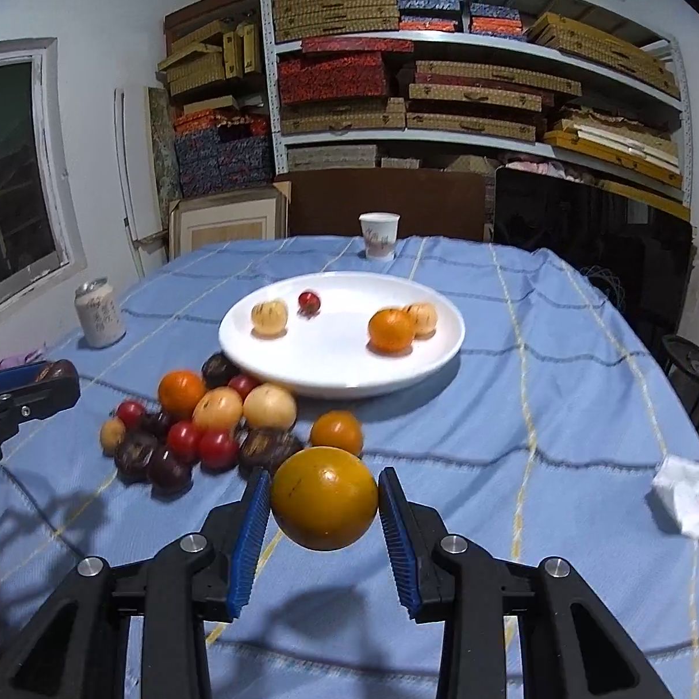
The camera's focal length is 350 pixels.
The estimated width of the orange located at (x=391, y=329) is 46 mm.
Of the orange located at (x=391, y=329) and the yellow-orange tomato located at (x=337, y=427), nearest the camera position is the yellow-orange tomato.
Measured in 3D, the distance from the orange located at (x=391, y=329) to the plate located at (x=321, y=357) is 75 mm.
